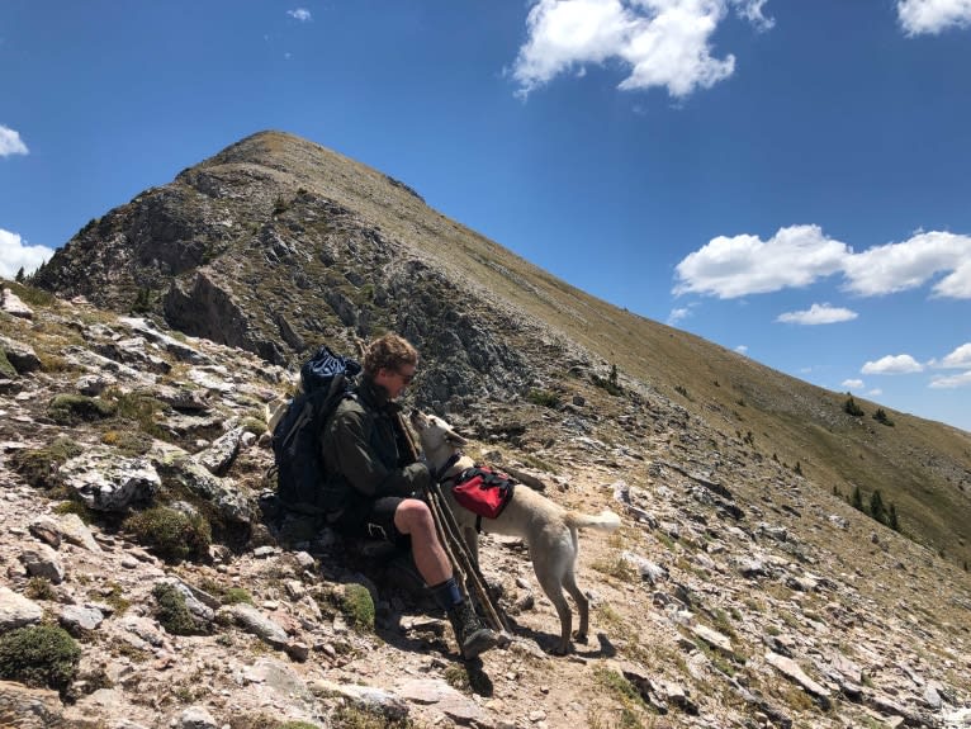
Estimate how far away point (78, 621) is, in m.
3.861
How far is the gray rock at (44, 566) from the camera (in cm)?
412.5
